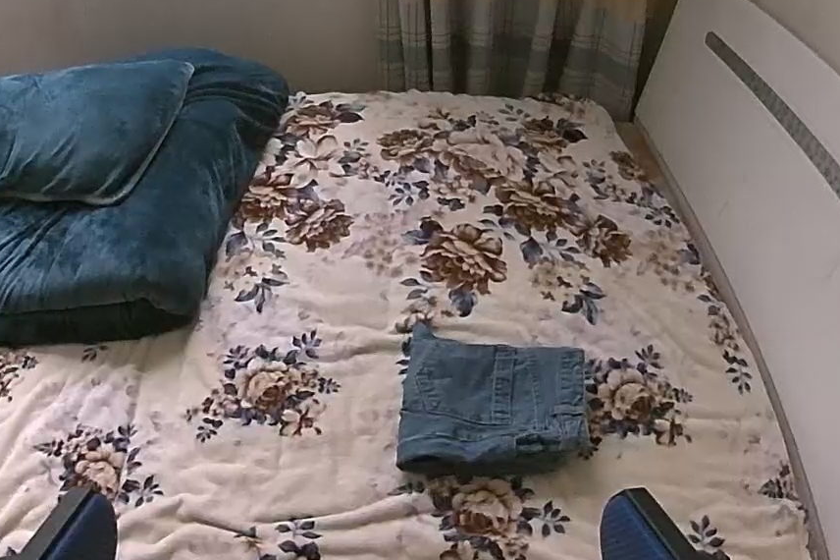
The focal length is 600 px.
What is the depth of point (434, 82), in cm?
160.8
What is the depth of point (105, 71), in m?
1.162
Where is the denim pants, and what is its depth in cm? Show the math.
Location: (491, 402)
Endpoints: (403, 397), (587, 418)
Size in the image = √((587 - 403)² + (418 - 397)²) = 185 px
Actual size ≈ 26.8 cm
Distance = focal length · actual size / size in the image = 600 · 26.8 / 185 = 86.9 cm
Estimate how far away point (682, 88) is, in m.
1.261
